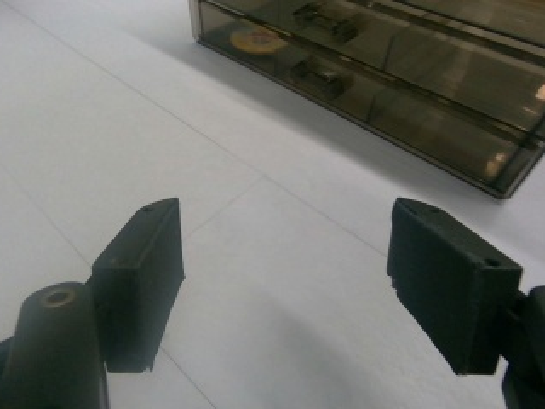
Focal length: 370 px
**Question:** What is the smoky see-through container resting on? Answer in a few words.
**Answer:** A white surface

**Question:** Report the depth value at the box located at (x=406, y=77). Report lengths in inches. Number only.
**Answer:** 7.4

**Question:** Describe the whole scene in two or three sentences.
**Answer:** Two dark gripper fingers reach in from the lower left and right over a white surface marked with thin lines. At the upper right is a smoky, see-through container with a few items visible in it. The area between the fingers is empty.

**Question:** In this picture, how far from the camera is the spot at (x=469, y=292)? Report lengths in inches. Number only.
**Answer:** 2.8

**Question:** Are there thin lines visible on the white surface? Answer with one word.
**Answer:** Yes

